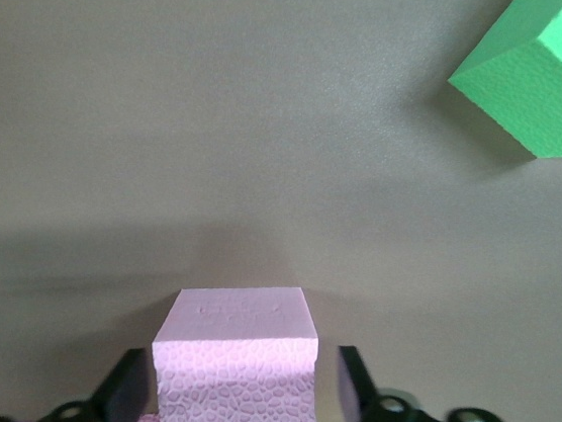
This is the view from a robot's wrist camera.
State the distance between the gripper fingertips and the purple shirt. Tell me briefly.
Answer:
I can't answer that: there isn't a purple shirt in the photo.
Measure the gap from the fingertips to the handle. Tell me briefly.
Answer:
I'd need a view that shows the handle, and this one doesn't.
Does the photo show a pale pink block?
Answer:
yep
